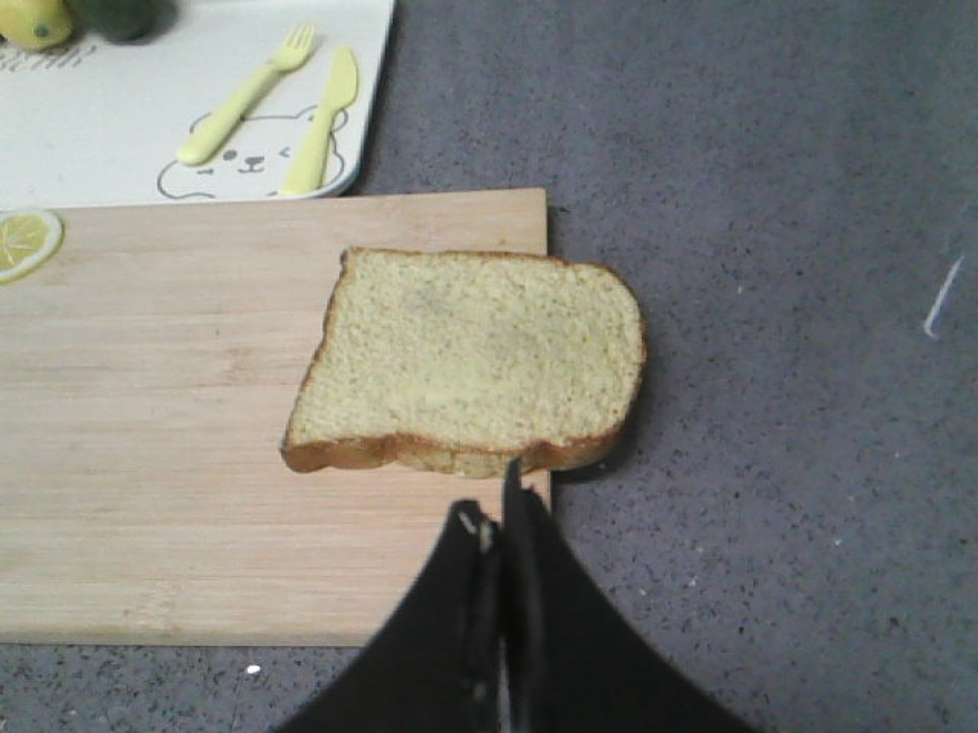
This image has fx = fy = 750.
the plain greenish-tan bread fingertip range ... 7.9in
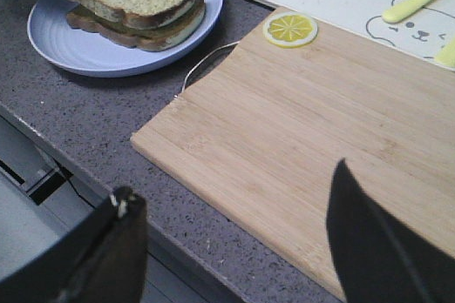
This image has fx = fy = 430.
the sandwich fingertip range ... 14.6in
